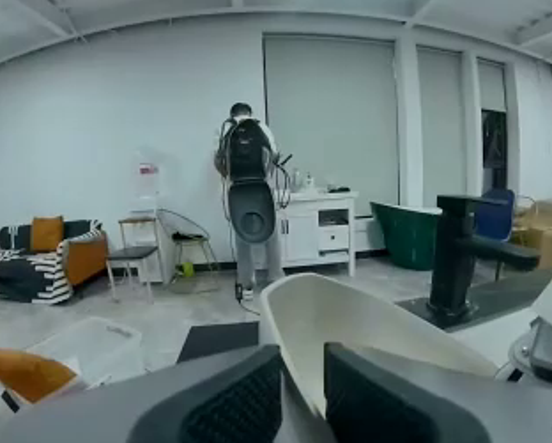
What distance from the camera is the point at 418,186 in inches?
109.10

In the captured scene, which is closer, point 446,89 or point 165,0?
point 165,0

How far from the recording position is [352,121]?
2.729 m

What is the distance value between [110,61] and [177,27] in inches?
31.57

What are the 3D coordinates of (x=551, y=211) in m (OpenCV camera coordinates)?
(2.666, -0.082, 1.842)

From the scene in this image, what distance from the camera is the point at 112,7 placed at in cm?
210.3

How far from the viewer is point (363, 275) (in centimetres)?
236.6

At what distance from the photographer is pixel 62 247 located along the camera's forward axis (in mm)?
2067

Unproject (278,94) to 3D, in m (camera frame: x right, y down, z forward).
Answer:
(0.013, -1.330, 2.646)

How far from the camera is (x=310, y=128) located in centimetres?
271.2

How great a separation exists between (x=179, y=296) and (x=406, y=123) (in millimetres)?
2886

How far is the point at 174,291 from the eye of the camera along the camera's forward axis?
230.5 centimetres

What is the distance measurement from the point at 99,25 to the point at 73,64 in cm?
54.1

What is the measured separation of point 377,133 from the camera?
2.768 meters

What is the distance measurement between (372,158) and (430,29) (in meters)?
1.801

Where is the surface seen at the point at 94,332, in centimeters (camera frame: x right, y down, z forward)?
(-100.2, 60.5, 128.2)

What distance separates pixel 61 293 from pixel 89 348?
1.231m

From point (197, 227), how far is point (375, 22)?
2.983 metres

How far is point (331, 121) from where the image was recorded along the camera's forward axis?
2714mm
